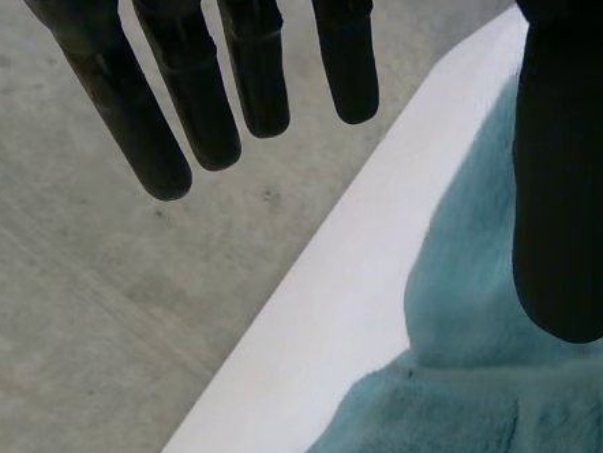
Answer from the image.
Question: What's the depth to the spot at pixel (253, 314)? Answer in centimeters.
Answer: 59.8 centimeters

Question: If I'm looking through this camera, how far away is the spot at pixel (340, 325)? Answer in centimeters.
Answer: 45.1 centimeters

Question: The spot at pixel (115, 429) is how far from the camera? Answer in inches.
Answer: 19.7 inches

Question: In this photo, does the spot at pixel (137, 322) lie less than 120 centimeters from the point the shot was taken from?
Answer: yes

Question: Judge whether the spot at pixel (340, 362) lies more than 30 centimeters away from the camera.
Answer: yes

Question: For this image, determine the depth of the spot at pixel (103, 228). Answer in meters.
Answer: 0.543 meters

